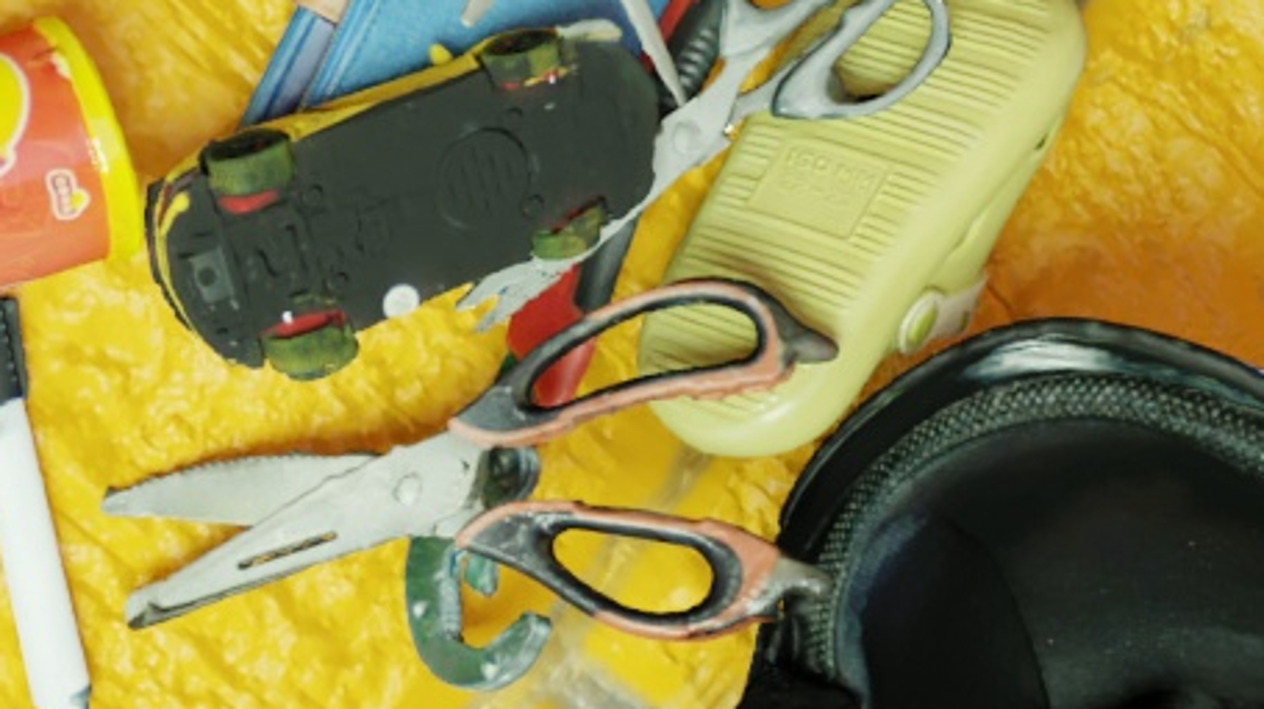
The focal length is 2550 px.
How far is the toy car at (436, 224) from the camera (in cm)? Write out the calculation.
Edges: (170, 306), (651, 75)
Physical size ≈ 15.4 cm
Apparent size = √((651 − 170)² + (306 − 75)²) = 534 px
Depth = focal length × physical size ÷ apparent size = 2550 × 15.4 ÷ 534 = 73.5 cm
